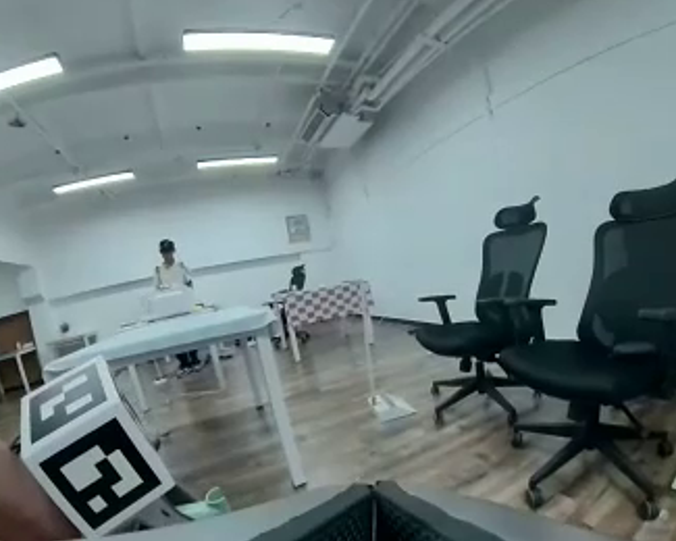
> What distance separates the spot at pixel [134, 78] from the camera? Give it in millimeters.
2925mm
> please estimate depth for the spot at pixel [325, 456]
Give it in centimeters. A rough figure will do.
135cm
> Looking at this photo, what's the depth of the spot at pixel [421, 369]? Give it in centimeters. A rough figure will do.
235cm
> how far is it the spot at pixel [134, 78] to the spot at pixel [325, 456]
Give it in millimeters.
3966mm
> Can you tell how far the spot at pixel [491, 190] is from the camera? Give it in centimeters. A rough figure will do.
265cm
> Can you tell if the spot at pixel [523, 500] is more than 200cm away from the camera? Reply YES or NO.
NO
